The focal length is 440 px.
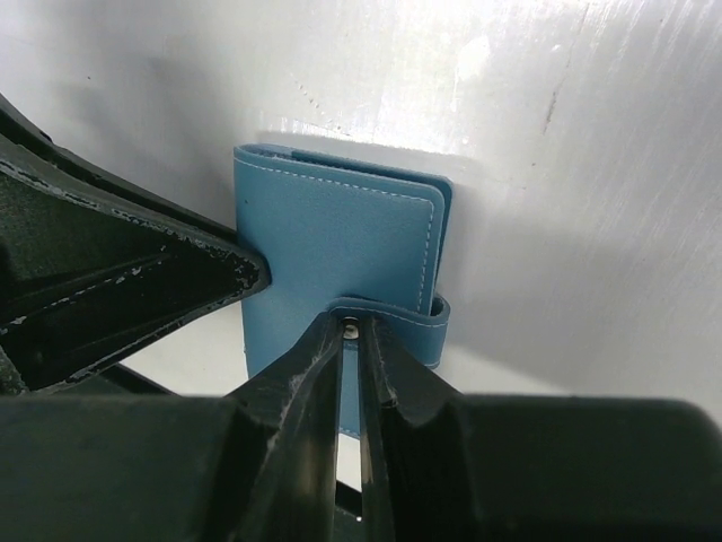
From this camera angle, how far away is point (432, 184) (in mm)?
137

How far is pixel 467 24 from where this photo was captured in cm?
11.9

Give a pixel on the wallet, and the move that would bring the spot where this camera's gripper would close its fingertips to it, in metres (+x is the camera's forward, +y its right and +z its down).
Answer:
(340, 242), offset (-0.003, -0.003, -0.027)

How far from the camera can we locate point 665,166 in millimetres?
114

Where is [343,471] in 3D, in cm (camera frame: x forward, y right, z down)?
(21.8, -0.7, 10.1)

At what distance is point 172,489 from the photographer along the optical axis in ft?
0.095

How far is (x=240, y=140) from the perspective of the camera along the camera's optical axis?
163 millimetres

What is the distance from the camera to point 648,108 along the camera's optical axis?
110mm

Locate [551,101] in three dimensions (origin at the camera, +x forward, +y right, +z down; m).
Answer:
(0.118, 0.052, -0.045)

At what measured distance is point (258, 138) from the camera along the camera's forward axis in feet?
0.523

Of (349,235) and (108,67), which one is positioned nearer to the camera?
(349,235)

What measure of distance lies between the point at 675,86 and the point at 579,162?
0.026 meters

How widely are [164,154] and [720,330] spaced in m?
0.201

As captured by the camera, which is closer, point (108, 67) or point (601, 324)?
point (601, 324)

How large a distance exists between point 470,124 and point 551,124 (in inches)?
0.85

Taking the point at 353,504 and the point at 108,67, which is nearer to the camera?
the point at 108,67

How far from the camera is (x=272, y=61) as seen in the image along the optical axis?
0.477 feet

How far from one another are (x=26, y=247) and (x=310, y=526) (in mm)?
110
